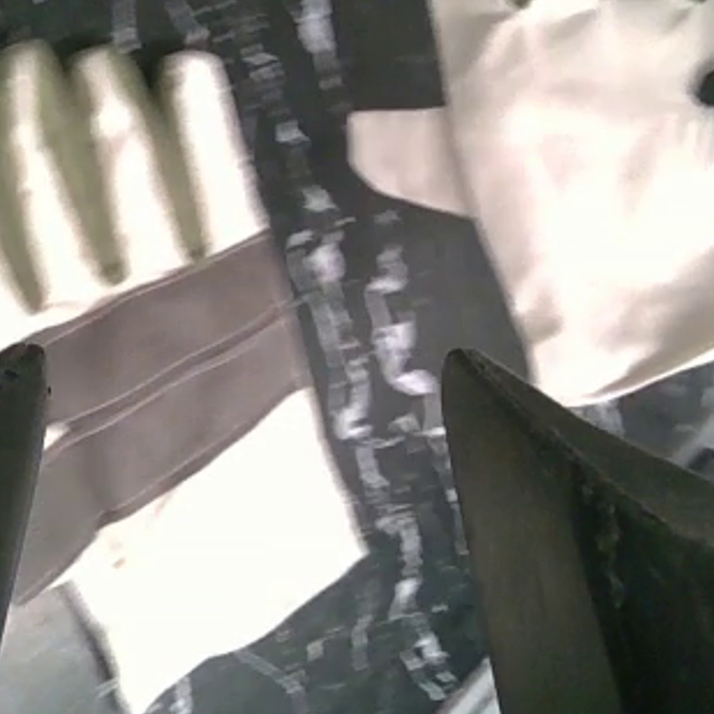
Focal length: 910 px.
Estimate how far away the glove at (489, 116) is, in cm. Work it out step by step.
Actual size ≈ 15.2 cm
Endpoints: (350, 144), (699, 76)
Size in pixels = √((699 − 350)² + (144 − 76)²) = 356 px
Distance = focal length × actual size / size in pixels = 910 × 15.2 / 356 = 38.9 cm
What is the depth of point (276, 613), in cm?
40.4
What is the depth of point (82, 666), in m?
0.350
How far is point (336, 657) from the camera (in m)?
0.432
